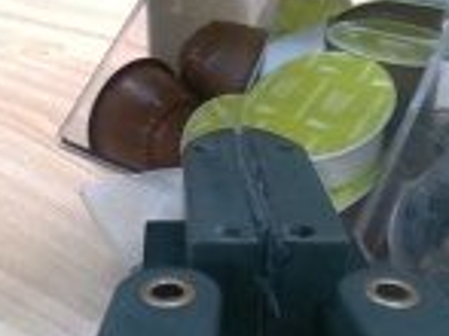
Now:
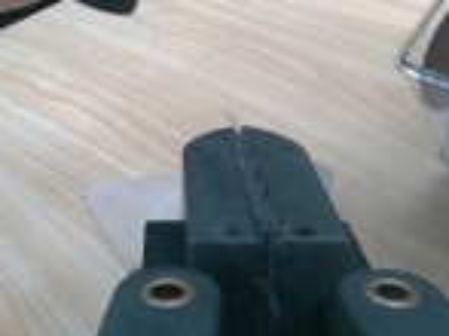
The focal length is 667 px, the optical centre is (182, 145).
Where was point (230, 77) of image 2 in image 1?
out of view
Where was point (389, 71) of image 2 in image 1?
hidden
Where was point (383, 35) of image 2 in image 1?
hidden
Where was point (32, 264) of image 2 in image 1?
out of view
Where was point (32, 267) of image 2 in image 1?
out of view
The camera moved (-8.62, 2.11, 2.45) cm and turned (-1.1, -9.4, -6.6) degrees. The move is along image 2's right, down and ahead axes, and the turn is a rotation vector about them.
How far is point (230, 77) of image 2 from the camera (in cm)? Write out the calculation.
Match in image 1: out of view, so can't triangulate
Depth by eye ≈ 41.9 cm
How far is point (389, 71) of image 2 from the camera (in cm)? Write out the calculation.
Match in image 1: hidden, so can't triangulate
Depth by eye ≈ 39.1 cm
